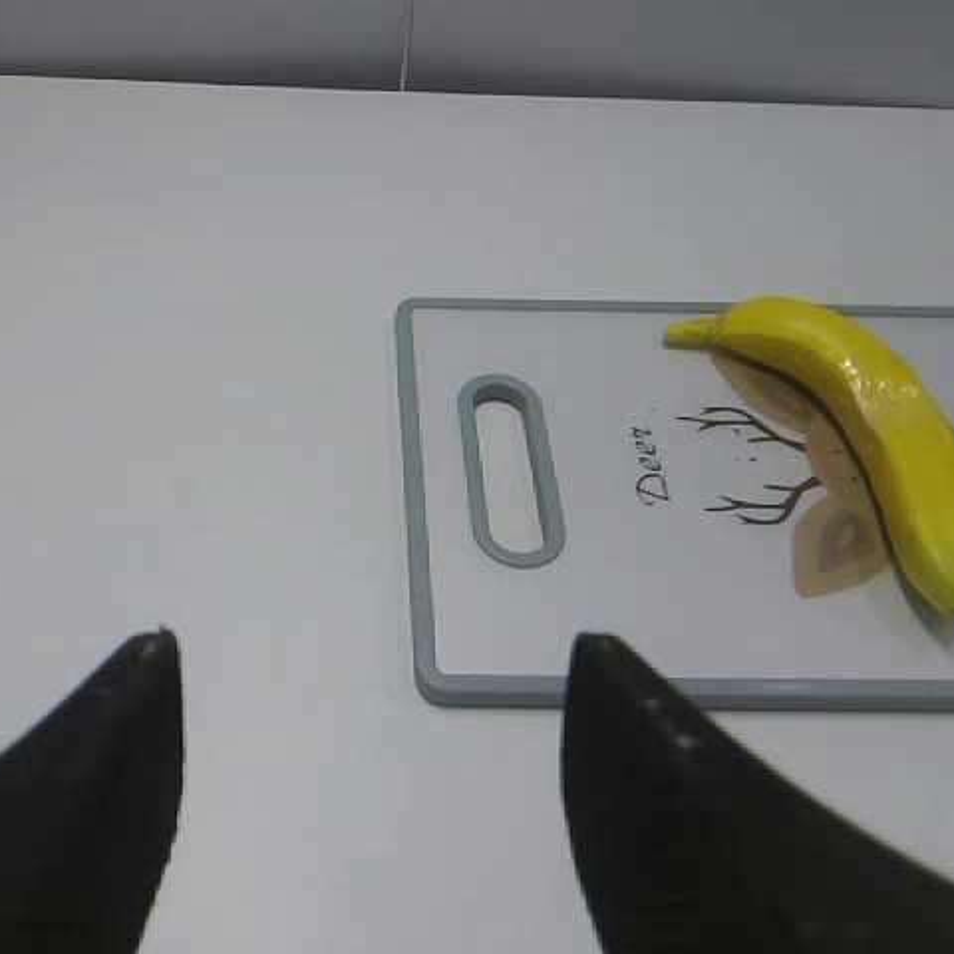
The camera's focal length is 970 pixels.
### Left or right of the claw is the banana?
Right

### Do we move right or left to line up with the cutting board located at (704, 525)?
Right

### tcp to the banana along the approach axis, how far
About 297mm

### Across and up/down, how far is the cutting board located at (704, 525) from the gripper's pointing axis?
Right: 148mm, down: 109mm

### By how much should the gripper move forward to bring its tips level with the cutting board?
About 287mm

